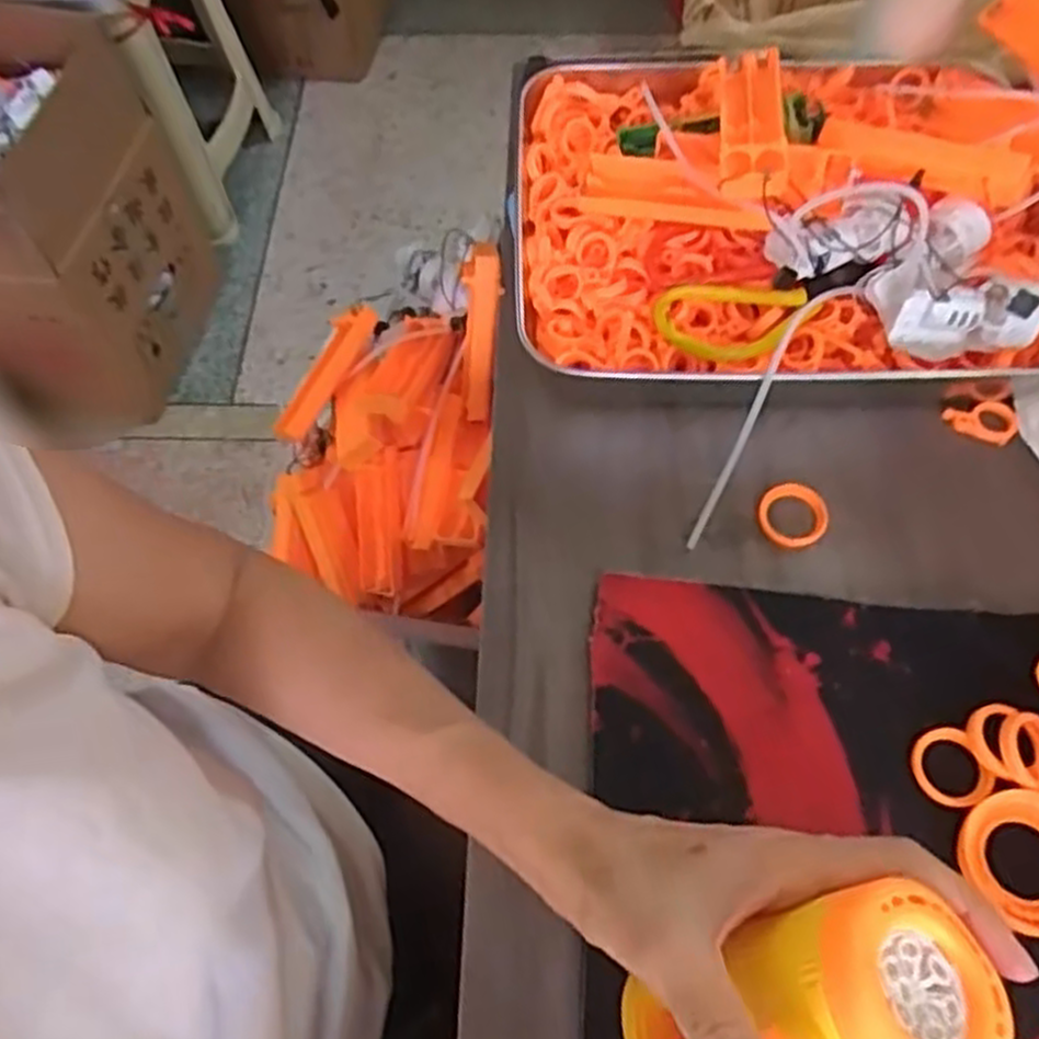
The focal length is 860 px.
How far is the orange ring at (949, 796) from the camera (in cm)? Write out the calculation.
Edges: (926, 732), (972, 807)
True span ≈ 4.0 cm
Span in the image = √((972 − 926)² + (807 − 732)²) = 88 px
Depth = focal length × true span ÷ span in the image = 860 × 4.0 ÷ 88 = 39.1 cm
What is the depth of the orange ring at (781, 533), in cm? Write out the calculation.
Edges: (756, 516), (829, 516)
True span ≈ 3.9 cm
Span in the image = 829 − 756 = 73 px
Depth = focal length × true span ÷ span in the image = 860 × 3.9 ÷ 73 = 45.9 cm
